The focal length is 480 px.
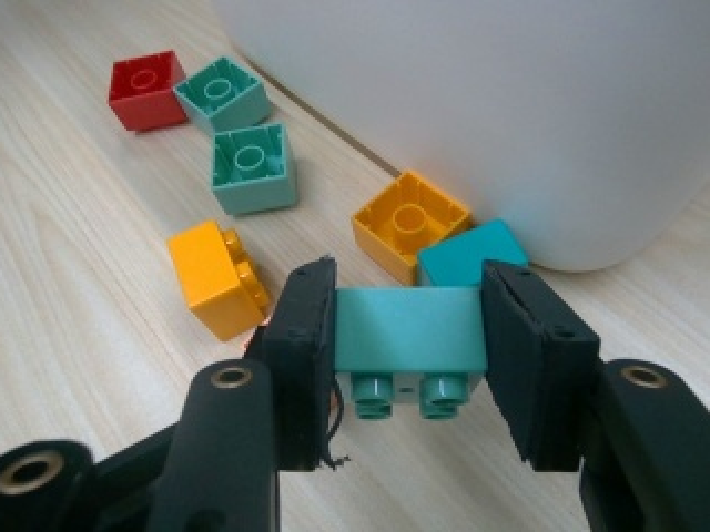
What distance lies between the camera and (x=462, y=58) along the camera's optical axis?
0.125m

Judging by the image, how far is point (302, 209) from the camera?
212 millimetres

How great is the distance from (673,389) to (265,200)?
0.168 metres

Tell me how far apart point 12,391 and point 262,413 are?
175mm

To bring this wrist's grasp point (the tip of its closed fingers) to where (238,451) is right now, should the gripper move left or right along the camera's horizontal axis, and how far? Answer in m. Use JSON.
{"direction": "left", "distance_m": 0.025}

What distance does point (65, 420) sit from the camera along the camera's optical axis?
17.8 centimetres

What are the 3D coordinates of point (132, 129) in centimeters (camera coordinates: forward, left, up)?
(24.4, 11.2, 6.9)

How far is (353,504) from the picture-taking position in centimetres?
15.2

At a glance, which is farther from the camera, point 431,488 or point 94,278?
point 94,278

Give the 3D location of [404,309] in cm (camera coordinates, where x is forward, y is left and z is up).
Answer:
(10.0, -1.0, -0.9)

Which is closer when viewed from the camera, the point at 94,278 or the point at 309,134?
the point at 94,278

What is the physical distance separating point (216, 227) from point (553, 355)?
133 mm

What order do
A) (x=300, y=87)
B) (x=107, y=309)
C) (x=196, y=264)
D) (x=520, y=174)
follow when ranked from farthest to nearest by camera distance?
(x=300, y=87) > (x=107, y=309) > (x=196, y=264) > (x=520, y=174)

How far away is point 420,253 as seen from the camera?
158 millimetres

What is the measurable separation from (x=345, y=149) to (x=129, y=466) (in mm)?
185

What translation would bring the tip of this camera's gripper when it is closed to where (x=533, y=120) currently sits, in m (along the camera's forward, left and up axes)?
(0.011, -0.034, 0.044)

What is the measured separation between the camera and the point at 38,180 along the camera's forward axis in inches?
9.51

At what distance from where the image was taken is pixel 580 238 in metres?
0.151

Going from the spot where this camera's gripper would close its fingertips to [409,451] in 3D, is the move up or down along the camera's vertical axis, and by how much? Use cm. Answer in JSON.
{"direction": "down", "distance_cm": 5.5}

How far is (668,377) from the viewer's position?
0.219 ft

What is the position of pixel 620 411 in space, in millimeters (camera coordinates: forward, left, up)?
(62, -35, -19)

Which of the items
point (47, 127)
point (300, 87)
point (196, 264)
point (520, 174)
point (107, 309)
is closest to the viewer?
point (520, 174)

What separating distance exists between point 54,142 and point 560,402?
275mm

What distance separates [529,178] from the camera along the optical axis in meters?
0.141

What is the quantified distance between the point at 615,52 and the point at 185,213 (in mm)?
181

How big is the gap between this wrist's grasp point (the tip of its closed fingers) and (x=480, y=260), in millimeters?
52

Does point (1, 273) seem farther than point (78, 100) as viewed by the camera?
No
